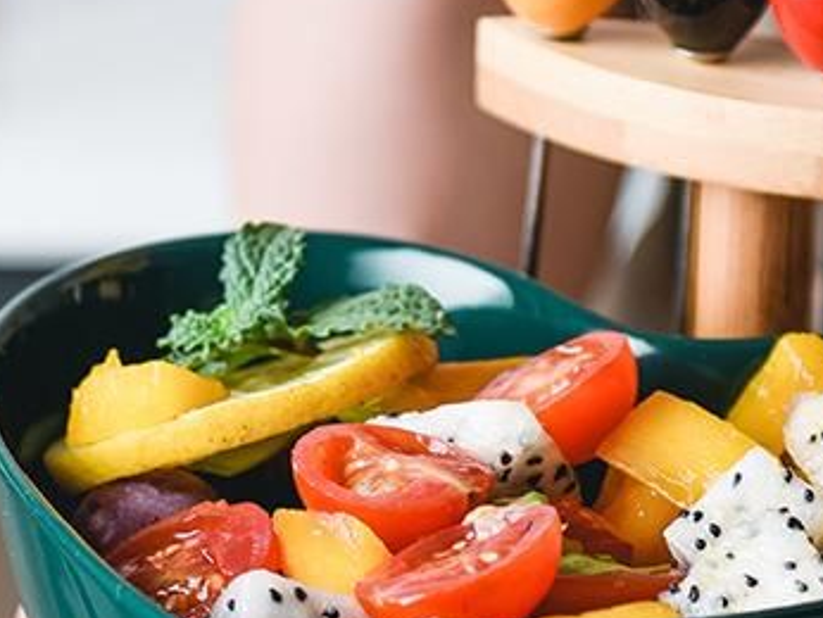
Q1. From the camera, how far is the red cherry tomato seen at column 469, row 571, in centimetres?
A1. 56.6 centimeters

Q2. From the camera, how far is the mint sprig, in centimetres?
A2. 63.2 centimeters

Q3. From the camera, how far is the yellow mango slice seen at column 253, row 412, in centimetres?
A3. 60.8 centimeters

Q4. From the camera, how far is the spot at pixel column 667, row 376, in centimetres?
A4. 63.7 centimeters

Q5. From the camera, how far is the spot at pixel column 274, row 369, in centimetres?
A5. 62.9 centimeters

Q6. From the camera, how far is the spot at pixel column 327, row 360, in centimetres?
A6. 63.0 centimeters

